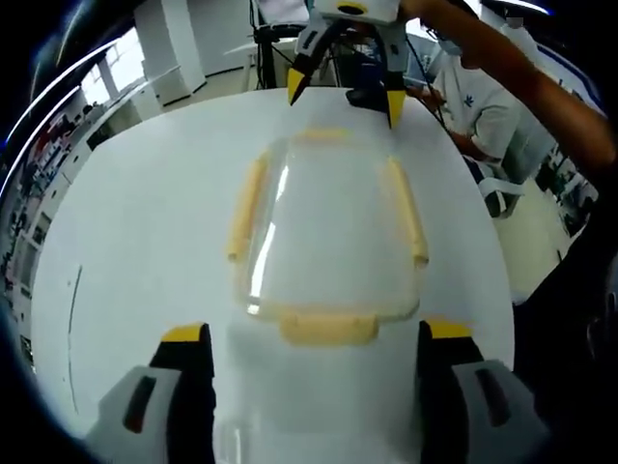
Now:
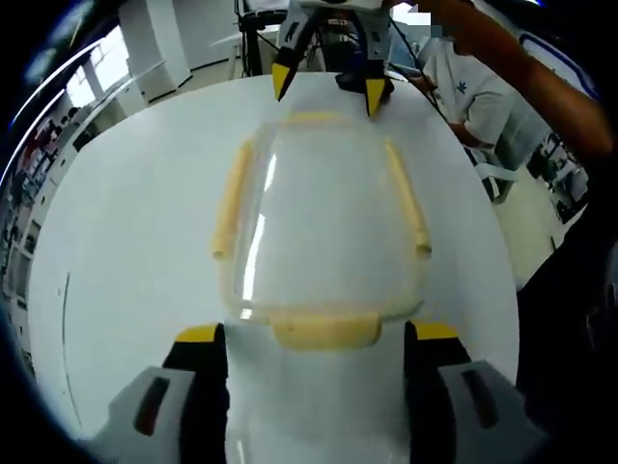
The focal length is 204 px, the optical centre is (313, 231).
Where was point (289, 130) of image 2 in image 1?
[301, 144]
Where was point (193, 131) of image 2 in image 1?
[210, 141]
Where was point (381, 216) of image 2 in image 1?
[383, 227]
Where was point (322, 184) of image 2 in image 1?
[329, 196]
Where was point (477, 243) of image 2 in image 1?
[474, 254]
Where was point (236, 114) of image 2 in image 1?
[251, 127]
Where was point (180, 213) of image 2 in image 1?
[197, 216]
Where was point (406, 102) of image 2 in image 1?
[412, 119]
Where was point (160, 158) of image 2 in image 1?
[178, 163]
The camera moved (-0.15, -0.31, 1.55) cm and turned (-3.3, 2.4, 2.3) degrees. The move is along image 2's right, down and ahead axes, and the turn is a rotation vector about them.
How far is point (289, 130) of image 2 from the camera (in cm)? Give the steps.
In image 1: (301, 144)
Lens distortion: too large to triangulate
Estimated depth ~ 21.1 cm
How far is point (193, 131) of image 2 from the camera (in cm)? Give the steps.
In image 1: (210, 141)
Lens distortion: too large to triangulate
Estimated depth ~ 22.8 cm
